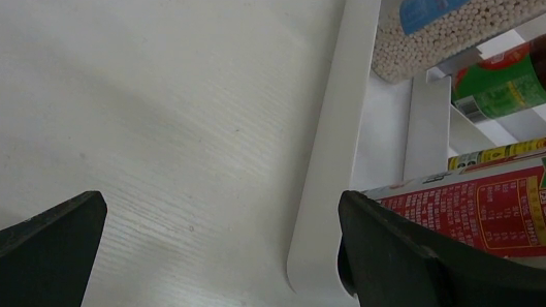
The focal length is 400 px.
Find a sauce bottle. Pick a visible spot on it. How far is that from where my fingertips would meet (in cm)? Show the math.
Where the fingertips would meet: at (220, 200), depth: about 14.9 cm
Sauce bottle: at (527, 77), depth: about 30.9 cm
Ahead = object depth - fingertip depth = 30.9 - 14.9 = 16.0 cm
Right of the fingertips: about 23.4 cm
Down from the fingertips: about -7.8 cm
Straight-line distance = sqrt(ahead^2 + right^2 + down^2) = sqrt(16.0^2 + 23.4^2 + (-7.8)^2) = 29.4 cm
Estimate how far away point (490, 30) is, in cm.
27.4
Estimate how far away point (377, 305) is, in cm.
11.2
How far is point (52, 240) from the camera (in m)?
0.110
